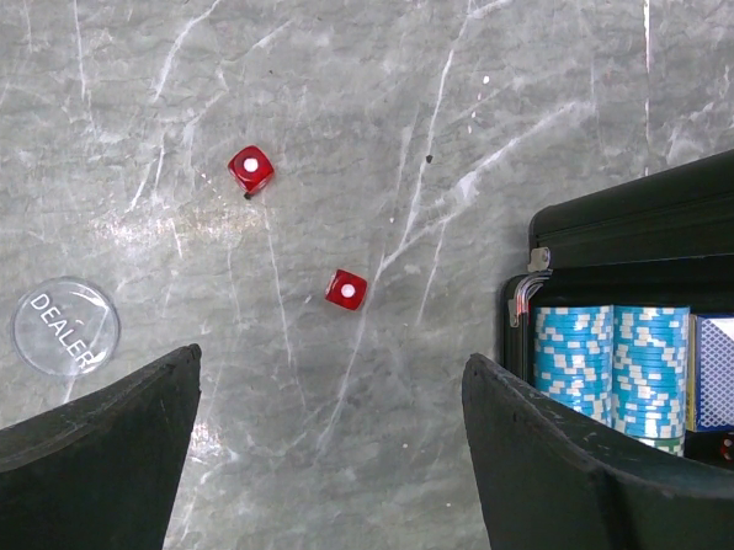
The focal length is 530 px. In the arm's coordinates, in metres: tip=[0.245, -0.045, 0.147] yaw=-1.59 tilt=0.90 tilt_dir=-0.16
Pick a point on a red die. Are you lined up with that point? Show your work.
Red die: at (250, 166)
Where the gripper would land if it went straight down: (297, 330)
Error right in the picture ≈ -0.026 m
Error up in the picture ≈ 0.082 m
Picture right, in the arm's axes = (cos(yaw), sin(yaw)) = (cos(-1.59), sin(-1.59)) = (-0.019, -1.000)
Picture up, in the arm's axes = (-sin(yaw), cos(yaw)) = (1.000, -0.019)
Move = error right * picture right + error up * picture up = -0.026 * (-0.019, -1.000) + 0.082 * (1.000, -0.019) = (0.082, 0.024) m
Target = tip + move = (0.245, -0.045) + (0.082, 0.024) = (0.327, -0.021) m
Length of the move = sqrt(0.082^2 + 0.024^2) = 0.085 m
Lined up (within 0.02 m)? 0.085 >= 0.02, so no
